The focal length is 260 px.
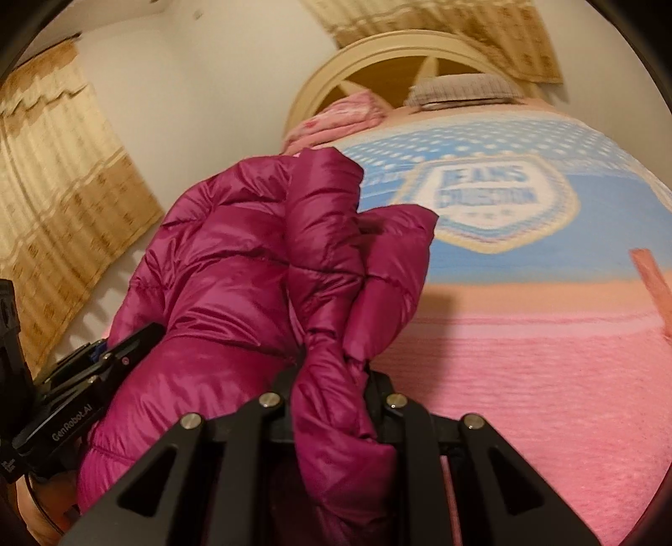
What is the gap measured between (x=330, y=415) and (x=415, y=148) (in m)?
0.695

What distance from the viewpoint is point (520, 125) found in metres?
0.510

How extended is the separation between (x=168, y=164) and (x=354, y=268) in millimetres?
2036

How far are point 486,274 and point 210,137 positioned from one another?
2249 millimetres

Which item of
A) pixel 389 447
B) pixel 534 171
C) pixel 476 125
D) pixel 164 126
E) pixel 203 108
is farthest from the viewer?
pixel 203 108

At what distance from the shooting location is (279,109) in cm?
163.9

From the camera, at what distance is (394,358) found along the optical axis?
0.200 metres

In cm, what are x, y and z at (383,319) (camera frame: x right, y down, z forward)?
(2.1, 1.2, 10.4)

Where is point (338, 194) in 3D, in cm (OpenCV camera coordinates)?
(0.3, -4.4, 11.4)

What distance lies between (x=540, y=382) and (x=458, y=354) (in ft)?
0.232

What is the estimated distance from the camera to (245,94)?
5.290 ft

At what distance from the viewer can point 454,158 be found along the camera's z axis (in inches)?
18.10

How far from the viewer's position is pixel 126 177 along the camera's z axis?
3.485 feet

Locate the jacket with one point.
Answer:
(235, 260)

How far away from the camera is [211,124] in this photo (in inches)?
66.12

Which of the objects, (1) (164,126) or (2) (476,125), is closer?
(2) (476,125)

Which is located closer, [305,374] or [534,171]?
[305,374]

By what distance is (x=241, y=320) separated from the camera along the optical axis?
11.6 centimetres
